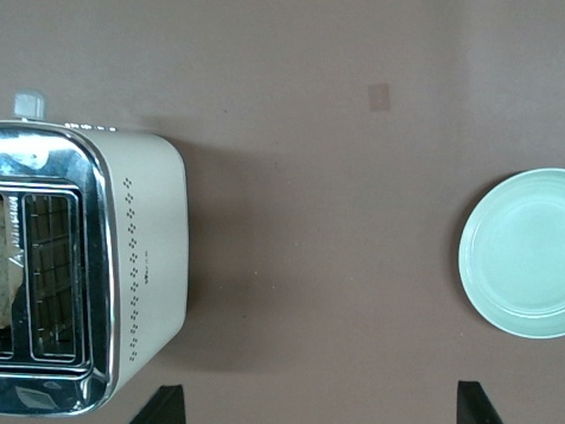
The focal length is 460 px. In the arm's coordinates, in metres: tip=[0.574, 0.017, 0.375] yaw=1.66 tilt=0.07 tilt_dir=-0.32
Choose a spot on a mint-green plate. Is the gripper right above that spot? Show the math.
Mint-green plate: at (547, 241)
Spot straight below the gripper: (353, 221)
Error right in the picture ≈ 0.227 m
Error up in the picture ≈ -0.025 m
Picture right, in the arm's axes = (cos(yaw), sin(yaw)) = (cos(1.66), sin(1.66)) = (-0.089, 0.996)
Picture up, in the arm's axes = (-sin(yaw), cos(yaw)) = (-0.996, -0.089)
Move = error right × picture right + error up × picture up = 0.227 × (-0.089, 0.996) + (-0.025) × (-0.996, -0.089) = (0.005, 0.228) m
Target = tip + move = (0.574, 0.017) + (0.005, 0.228) = (0.579, 0.245) m
Length of the move = √(0.005² + 0.228²) = 0.228 m
Lined up (within 0.02 m)? 0.228 ≥ 0.02, so no
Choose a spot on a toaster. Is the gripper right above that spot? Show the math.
Toaster: at (78, 206)
Spot straight below the gripper: (353, 221)
Error right in the picture ≈ -0.212 m
Error up in the picture ≈ 0.046 m
Picture right, in the arm's axes = (cos(yaw), sin(yaw)) = (cos(1.66), sin(1.66)) = (-0.089, 0.996)
Picture up, in the arm's axes = (-sin(yaw), cos(yaw)) = (-0.996, -0.089)
Move = error right × picture right + error up × picture up = -0.212 × (-0.089, 0.996) + 0.046 × (-0.996, -0.089) = (-0.027, -0.215) m
Target = tip + move = (0.574, 0.017) + (-0.027, -0.215) = (0.547, -0.198) m
Length of the move = √((-0.027)² + (-0.215)²) = 0.217 m
Lined up (within 0.02 m)? 0.217 ≥ 0.02, so no
